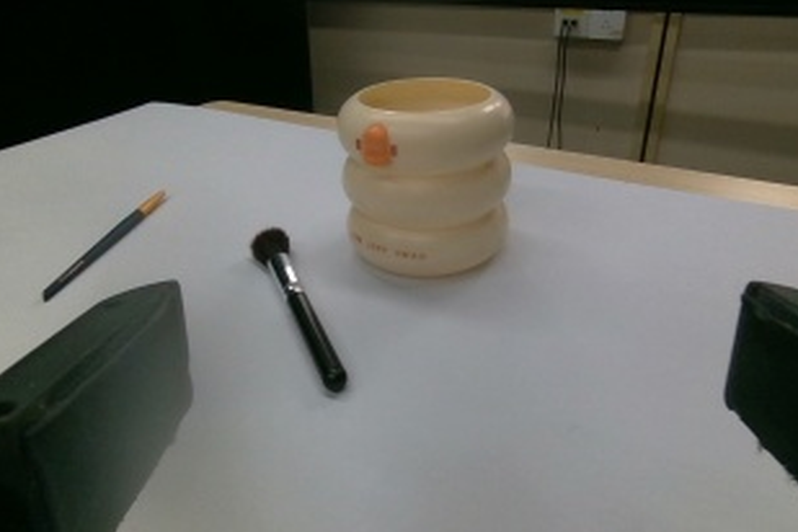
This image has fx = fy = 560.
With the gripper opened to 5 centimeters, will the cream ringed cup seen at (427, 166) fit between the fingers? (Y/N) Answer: N
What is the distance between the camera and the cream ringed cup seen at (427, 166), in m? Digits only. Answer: 0.295
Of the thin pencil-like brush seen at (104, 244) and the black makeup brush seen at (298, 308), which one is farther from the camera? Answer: thin pencil-like brush
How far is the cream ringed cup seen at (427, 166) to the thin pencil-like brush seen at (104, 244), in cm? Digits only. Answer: 24.3
